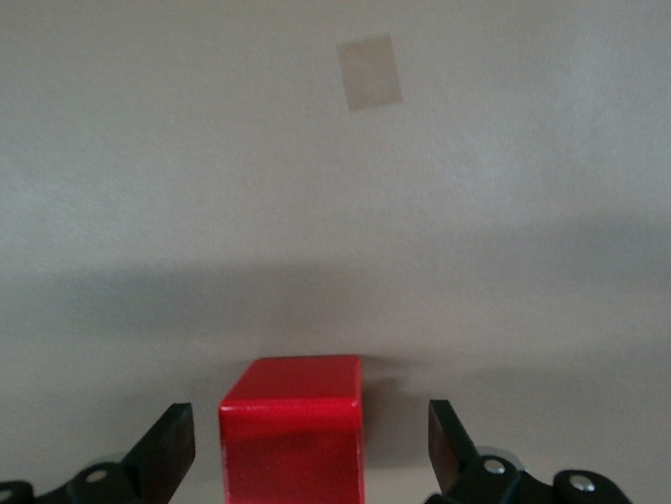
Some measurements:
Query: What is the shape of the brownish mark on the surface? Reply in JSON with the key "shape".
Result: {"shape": "square"}
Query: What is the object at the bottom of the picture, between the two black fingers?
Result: A red block
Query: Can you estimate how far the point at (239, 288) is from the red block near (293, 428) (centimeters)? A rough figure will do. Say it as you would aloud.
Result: Seven centimetres.
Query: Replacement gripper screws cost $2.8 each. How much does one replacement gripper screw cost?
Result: One replacement gripper screw costs $2.8.
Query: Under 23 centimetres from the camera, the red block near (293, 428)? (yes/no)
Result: Yes.
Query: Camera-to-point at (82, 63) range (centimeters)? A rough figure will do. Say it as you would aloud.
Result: Eighteen centimetres.
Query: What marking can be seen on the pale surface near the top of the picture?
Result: A light brown patch
